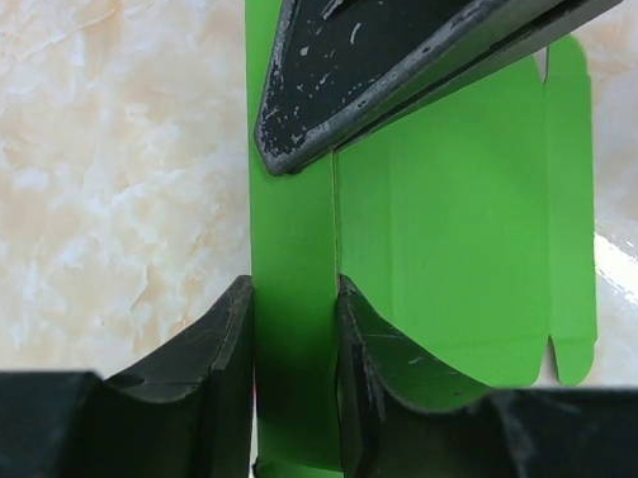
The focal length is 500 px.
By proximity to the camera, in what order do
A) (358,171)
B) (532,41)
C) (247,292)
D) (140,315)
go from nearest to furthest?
1. (532,41)
2. (247,292)
3. (358,171)
4. (140,315)

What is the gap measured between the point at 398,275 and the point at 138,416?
0.614 ft

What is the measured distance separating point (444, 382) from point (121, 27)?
1.015 feet

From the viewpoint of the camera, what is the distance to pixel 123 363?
27.3cm

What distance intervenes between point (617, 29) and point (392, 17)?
222 mm

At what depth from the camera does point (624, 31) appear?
256mm

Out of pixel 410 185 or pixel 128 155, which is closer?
pixel 410 185

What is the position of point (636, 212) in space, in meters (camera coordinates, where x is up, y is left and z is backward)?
(0.013, -0.153, -0.245)

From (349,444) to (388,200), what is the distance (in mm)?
140

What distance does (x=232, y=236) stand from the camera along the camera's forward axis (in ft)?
0.895

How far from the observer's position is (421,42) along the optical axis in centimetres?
9.2

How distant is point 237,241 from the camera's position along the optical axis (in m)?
0.272

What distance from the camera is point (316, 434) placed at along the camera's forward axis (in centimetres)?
12.3

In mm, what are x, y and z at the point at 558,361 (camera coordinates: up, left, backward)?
(-58, -113, -239)

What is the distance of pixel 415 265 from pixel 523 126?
8.9 centimetres

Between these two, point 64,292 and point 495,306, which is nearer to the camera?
point 495,306

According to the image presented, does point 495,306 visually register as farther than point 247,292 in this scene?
Yes

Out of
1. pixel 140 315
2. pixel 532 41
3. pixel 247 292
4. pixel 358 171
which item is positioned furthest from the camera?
pixel 140 315

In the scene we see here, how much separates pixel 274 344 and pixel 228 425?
45 mm

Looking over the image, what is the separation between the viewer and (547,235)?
0.797 feet

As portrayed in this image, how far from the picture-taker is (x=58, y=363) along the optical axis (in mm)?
278

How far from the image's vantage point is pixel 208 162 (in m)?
0.281

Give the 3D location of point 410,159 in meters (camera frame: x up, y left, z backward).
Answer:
(0.037, -0.042, -0.229)
